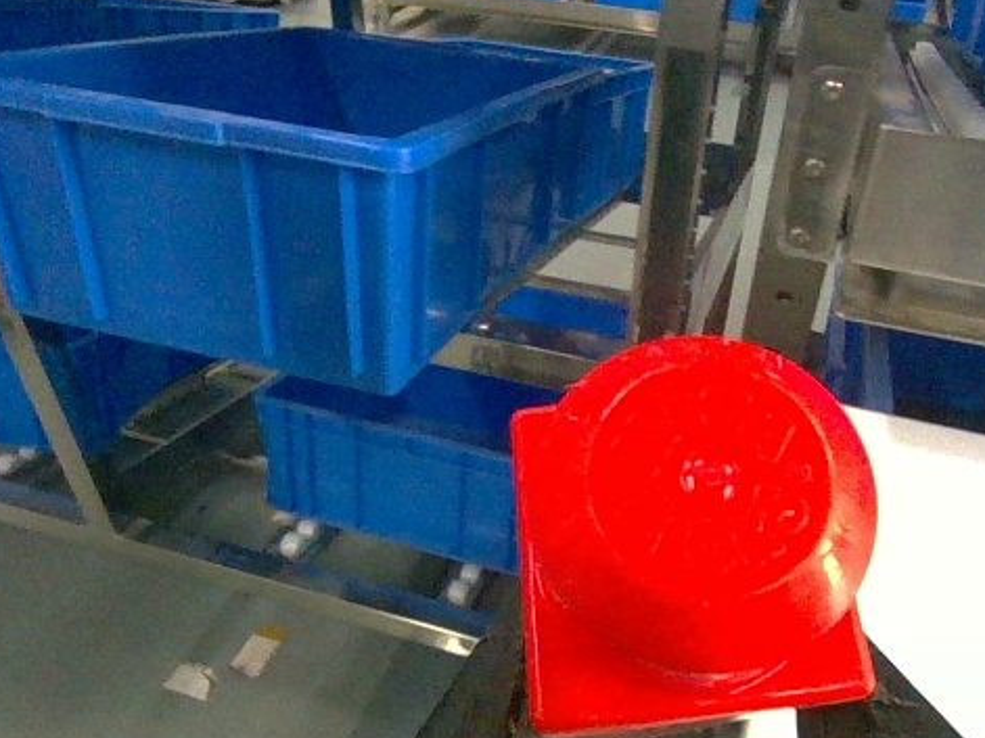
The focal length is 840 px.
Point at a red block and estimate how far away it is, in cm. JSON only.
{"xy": [695, 527], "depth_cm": 6.6}
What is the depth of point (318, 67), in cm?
93.0
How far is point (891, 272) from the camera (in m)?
0.468
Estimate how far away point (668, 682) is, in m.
0.076
